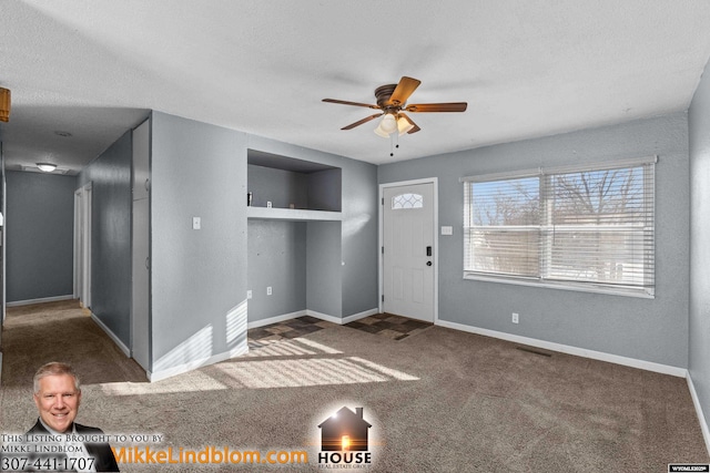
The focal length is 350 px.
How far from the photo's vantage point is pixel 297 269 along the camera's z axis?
5500 millimetres

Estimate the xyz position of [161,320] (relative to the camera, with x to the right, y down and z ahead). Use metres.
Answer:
(-1.77, 0.77, 3.22)

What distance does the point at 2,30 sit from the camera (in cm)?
189

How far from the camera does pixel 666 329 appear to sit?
3.27 meters

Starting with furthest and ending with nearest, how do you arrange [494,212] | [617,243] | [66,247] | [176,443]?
1. [66,247]
2. [494,212]
3. [617,243]
4. [176,443]

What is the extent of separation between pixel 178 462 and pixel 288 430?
2.21 ft

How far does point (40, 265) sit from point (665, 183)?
900 cm

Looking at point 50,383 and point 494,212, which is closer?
point 50,383

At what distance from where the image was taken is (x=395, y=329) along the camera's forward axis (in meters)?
4.75

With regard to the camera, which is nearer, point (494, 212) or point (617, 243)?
point (617, 243)

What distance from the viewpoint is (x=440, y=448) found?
2188 millimetres

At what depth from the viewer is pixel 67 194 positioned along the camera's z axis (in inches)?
256

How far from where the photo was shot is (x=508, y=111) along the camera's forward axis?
3182 millimetres

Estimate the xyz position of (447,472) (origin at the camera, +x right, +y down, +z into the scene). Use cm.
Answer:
(52, 132, 196)

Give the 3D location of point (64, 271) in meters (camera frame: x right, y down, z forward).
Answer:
(-5.36, 0.66, 6.50)

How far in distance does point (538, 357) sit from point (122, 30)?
436cm

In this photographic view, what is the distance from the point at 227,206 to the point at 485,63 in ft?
8.94

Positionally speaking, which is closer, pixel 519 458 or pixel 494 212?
pixel 519 458

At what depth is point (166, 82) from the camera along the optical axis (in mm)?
2564

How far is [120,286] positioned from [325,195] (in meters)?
2.83

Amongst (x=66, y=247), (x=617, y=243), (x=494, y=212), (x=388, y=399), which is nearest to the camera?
(x=388, y=399)

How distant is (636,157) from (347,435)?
142 inches

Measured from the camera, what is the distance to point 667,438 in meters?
2.29
